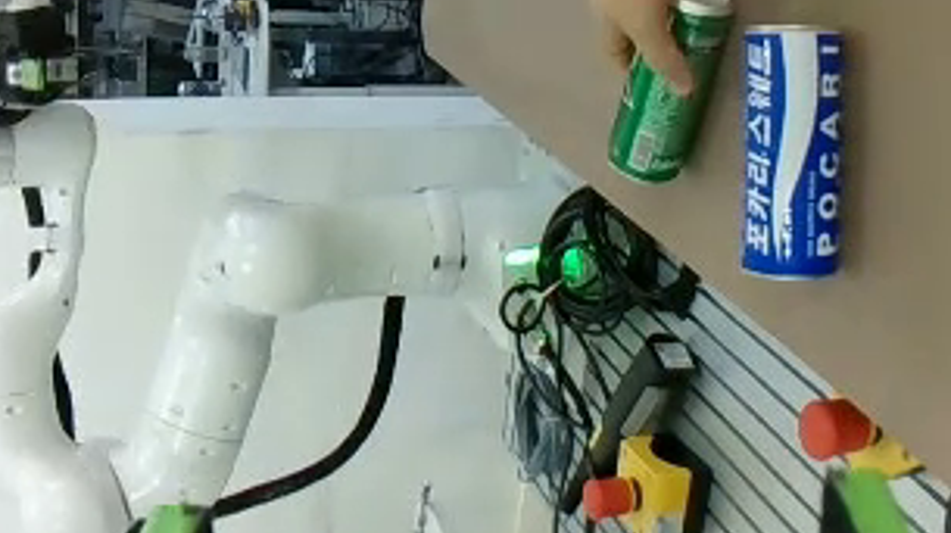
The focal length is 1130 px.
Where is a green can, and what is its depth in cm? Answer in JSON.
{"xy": [659, 123], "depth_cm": 70.0}
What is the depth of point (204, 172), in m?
1.987
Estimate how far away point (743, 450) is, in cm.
89.5
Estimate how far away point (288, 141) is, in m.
2.031
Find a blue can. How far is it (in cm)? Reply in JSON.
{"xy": [796, 67], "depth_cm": 56.1}
